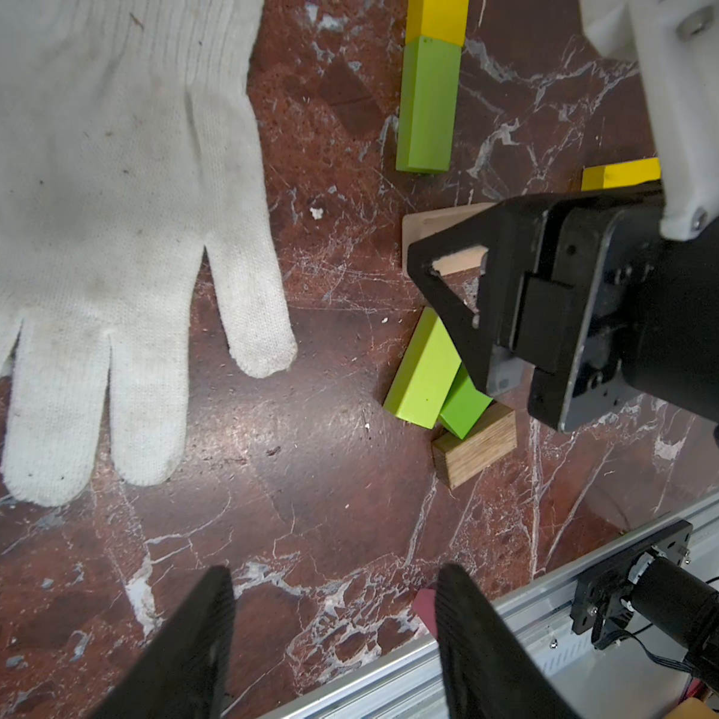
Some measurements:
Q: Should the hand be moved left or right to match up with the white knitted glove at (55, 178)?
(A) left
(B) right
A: A
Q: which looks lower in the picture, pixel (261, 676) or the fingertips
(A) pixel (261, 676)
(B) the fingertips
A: A
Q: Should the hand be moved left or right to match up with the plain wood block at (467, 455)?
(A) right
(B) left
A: A
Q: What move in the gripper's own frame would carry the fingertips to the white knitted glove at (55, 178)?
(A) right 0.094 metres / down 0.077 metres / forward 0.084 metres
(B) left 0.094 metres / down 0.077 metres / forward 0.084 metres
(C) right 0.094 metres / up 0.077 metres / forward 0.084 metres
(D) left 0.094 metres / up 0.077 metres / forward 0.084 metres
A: D
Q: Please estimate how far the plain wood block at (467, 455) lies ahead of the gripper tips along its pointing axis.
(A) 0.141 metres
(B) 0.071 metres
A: A
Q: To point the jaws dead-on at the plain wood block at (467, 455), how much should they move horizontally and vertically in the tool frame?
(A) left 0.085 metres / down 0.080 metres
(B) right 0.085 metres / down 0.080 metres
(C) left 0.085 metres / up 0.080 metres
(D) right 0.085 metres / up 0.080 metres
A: B
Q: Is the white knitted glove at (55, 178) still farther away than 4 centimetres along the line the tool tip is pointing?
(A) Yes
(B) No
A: A
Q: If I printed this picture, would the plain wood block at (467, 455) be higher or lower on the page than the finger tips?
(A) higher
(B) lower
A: A
